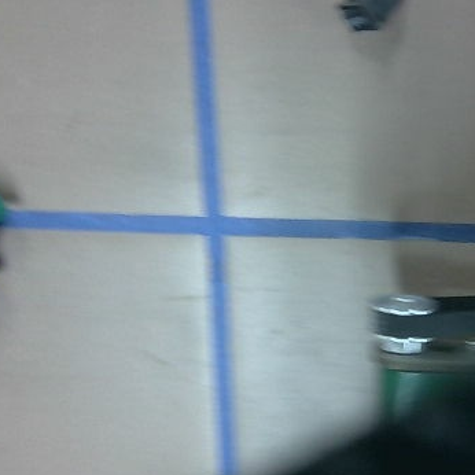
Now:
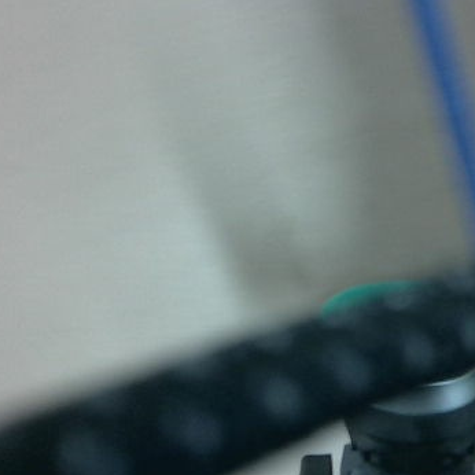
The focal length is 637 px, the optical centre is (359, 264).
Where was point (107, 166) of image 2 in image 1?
out of view
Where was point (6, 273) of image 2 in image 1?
out of view
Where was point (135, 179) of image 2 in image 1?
out of view
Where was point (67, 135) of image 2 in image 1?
out of view
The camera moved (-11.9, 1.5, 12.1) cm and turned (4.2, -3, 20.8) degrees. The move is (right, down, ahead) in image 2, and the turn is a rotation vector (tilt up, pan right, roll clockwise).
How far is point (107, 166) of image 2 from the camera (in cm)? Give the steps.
In image 1: out of view, so can't triangulate
Depth ~ 21.5 cm
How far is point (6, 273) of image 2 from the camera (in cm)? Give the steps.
In image 1: out of view, so can't triangulate
Depth ~ 22.2 cm
